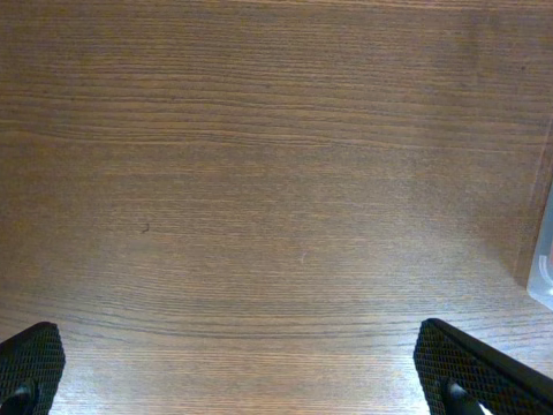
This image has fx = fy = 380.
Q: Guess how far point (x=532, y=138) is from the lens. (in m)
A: I'd estimate 0.315 m.
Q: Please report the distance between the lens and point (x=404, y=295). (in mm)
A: 326 mm, roughly.
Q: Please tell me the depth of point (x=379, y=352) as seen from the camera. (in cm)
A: Its depth is about 33.3 cm.
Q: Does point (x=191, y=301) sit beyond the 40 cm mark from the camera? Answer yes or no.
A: no
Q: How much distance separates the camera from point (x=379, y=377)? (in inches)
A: Point (x=379, y=377) sits about 13.3 in away.
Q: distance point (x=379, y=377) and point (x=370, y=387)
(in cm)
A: Approximately 1.3 cm.
